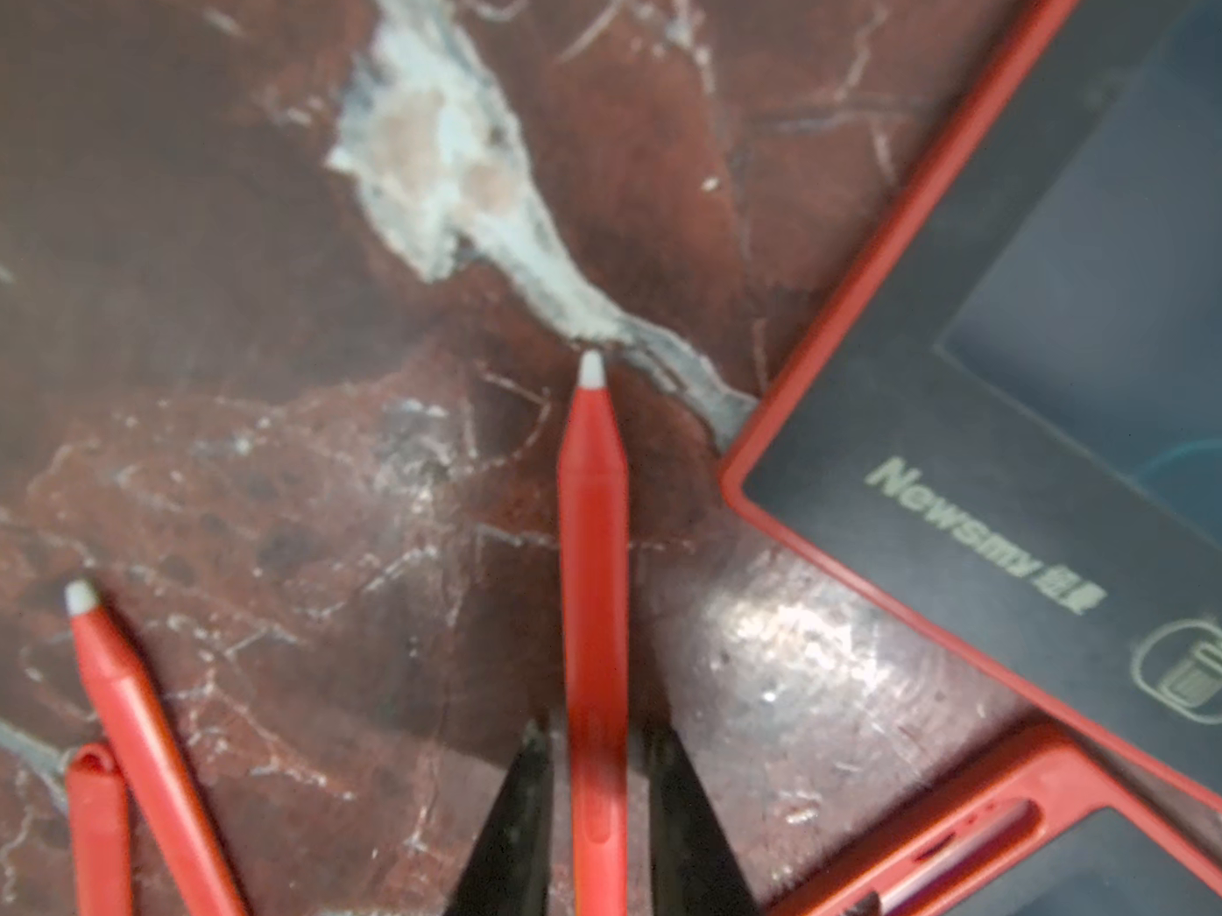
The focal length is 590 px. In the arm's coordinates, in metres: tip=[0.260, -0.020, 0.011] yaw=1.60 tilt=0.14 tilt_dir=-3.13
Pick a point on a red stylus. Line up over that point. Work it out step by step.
Red stylus: at (594, 459)
Spot straight below the gripper: (596, 751)
Error right in the image ≈ 0.000 m
Error up in the image ≈ 0.051 m
Image right, in the arm's axes = (cos(yaw), sin(yaw)) = (cos(1.60), sin(1.60)) = (-0.029, 1.000)
Image up, in the arm's axes = (-sin(yaw), cos(yaw)) = (-1.000, -0.029)
Move = error right * image right + error up * image up = 0.000 * (-0.029, 1.000) + 0.051 * (-1.000, -0.029) = (-0.051, -0.001) m
New position = tip + move = (0.260, -0.020) + (-0.051, -0.001) = (0.209, -0.021) m
Distance to move = sqrt((-0.051)^2 + (-0.001)^2) = 0.051 m
Lined up before the move (within 0.02 m)? 0.051 >= 0.02, so no
